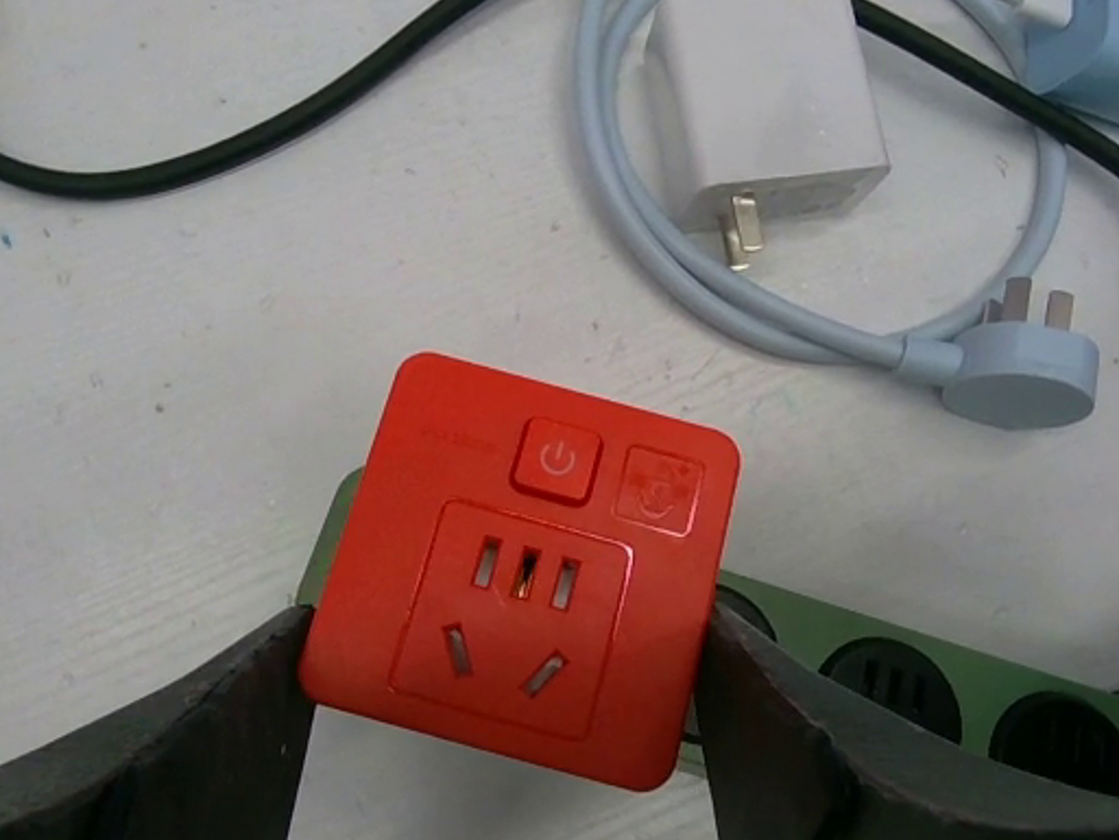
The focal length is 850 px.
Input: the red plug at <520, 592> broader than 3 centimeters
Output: Yep
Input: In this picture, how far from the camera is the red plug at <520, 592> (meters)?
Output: 0.132 meters
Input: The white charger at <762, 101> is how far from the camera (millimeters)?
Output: 223 millimeters
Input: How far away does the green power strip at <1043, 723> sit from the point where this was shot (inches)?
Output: 7.6 inches
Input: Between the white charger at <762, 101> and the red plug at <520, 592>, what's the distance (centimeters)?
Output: 16.0 centimeters
